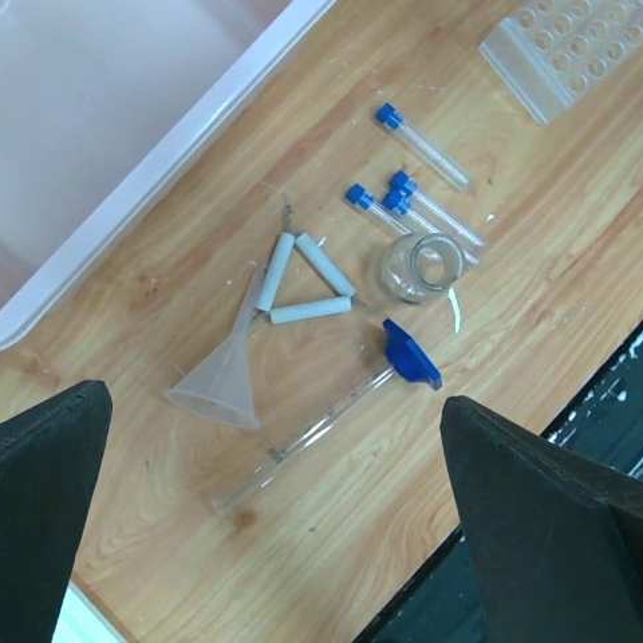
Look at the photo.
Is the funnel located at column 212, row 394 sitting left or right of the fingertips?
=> left
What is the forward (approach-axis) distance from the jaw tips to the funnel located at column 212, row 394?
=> 4.7 in
